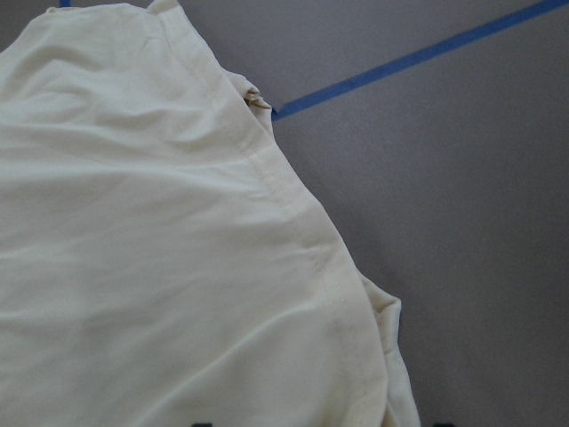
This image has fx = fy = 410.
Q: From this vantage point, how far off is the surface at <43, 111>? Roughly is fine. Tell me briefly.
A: It's 0.28 meters away.
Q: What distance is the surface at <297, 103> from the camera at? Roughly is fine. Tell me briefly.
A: 0.27 meters or so.
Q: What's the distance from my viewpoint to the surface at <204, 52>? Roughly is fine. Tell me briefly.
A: Close to 0.29 meters.
